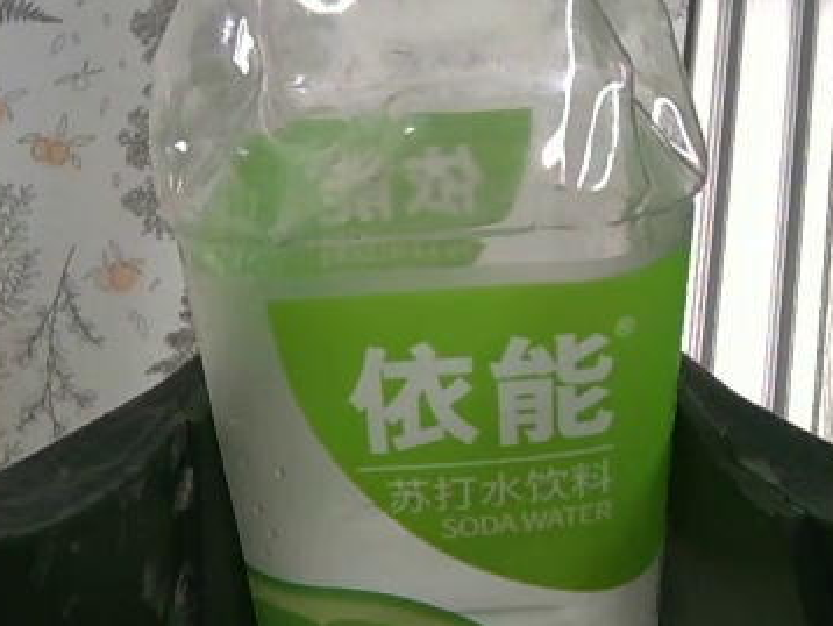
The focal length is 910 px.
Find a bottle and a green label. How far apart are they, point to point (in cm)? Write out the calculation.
Bottle: pixel (424, 133), depth ≈ 8.2 cm
Green label: pixel (496, 417), depth ≈ 9.0 cm
Gap in the image plane ≈ 2.8 cm
Depth gap = 9.0 - 8.2 = 0.8 cm
Total distance = sqrt(gap in the image plane^2 + depth gap^2) = sqrt(2.8^2 + 0.8^2) = 2.9 cm
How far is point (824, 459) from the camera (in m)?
0.087
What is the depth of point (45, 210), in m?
0.381
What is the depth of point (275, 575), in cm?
10.1
